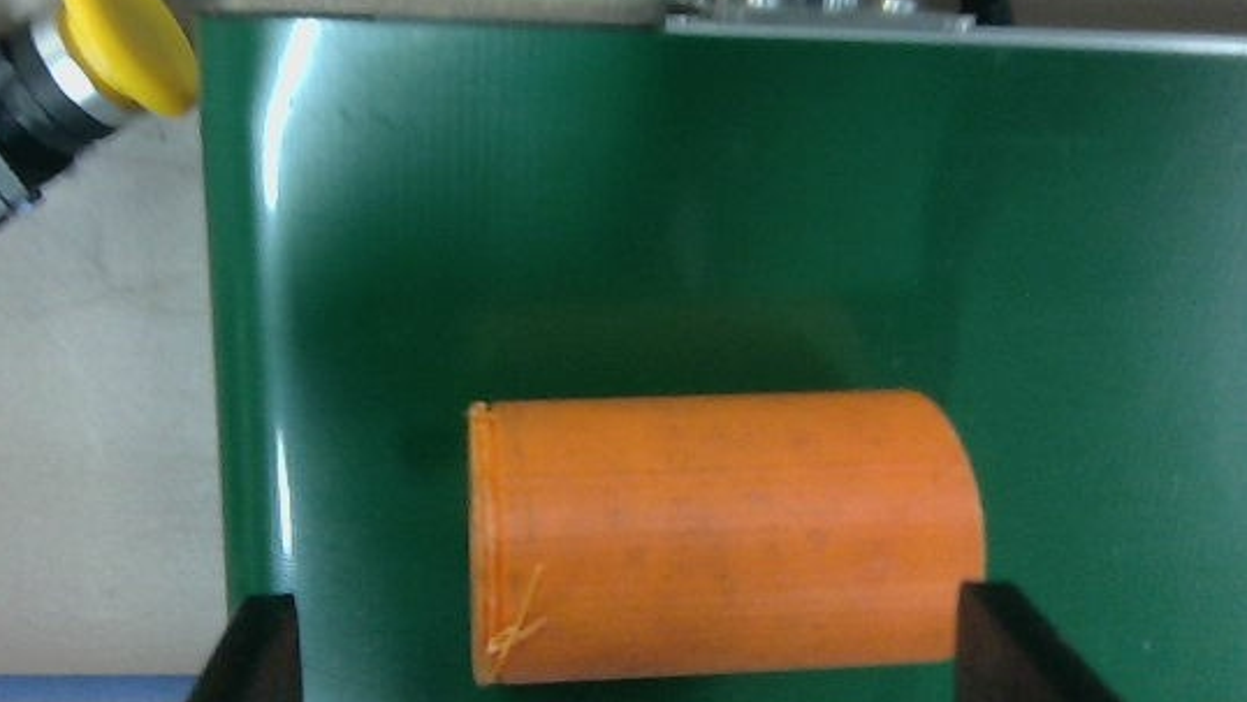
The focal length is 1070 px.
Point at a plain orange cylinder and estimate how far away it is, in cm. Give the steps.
Position in the image: (659, 536)
Endpoints: (472, 544), (981, 528)
Apparent size = √((981 − 472)² + (544 − 528)²) = 509 px
Actual size ≈ 8.1 cm
Depth = focal length × actual size ÷ apparent size = 1070 × 8.1 ÷ 509 = 17.0 cm
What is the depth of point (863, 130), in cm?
18.7
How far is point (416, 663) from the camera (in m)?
0.210
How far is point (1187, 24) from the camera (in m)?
0.261
